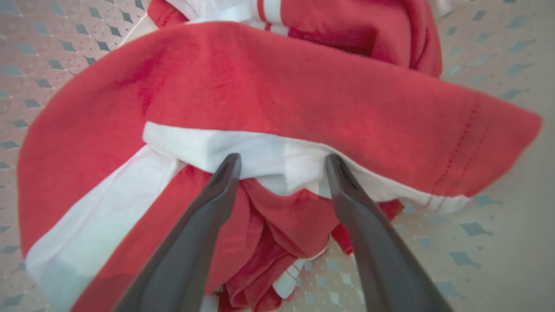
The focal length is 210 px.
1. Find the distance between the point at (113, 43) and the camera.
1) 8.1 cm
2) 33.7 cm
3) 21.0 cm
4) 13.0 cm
4)
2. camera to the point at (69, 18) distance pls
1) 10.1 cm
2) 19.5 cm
1)
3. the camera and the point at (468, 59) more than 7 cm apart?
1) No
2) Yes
2)
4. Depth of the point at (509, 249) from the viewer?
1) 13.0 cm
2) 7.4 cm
2)
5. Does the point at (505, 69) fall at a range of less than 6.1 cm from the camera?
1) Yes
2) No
2)
